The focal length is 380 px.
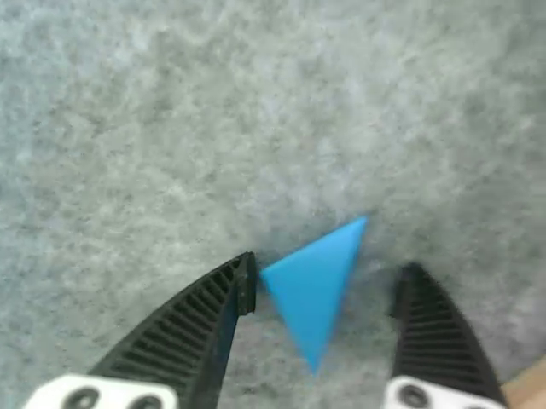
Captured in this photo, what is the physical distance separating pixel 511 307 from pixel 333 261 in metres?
0.058

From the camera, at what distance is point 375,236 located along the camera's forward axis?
0.380 feet

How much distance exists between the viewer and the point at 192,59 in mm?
108

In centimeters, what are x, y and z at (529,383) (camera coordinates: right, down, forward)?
(7.7, 5.6, 11.9)

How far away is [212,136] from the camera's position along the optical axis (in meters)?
0.112

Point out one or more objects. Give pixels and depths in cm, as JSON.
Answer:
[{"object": "blue triangle", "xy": [315, 285], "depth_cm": 11.0}]

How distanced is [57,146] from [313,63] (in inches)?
3.15

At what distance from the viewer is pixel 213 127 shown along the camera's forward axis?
4.40 inches

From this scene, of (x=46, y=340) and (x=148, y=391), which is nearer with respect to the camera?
(x=148, y=391)

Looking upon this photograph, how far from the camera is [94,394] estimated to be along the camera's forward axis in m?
0.072

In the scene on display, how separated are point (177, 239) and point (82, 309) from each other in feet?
0.141

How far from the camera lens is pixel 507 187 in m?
0.110

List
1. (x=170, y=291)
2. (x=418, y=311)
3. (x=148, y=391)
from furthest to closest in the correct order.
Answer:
(x=170, y=291) > (x=418, y=311) > (x=148, y=391)

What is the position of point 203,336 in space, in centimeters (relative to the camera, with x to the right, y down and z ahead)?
(-1.8, 3.1, 9.0)

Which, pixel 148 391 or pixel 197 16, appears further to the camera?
pixel 197 16

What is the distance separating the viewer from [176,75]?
0.109 m

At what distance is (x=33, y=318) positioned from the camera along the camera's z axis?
0.132m

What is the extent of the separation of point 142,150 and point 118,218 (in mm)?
23
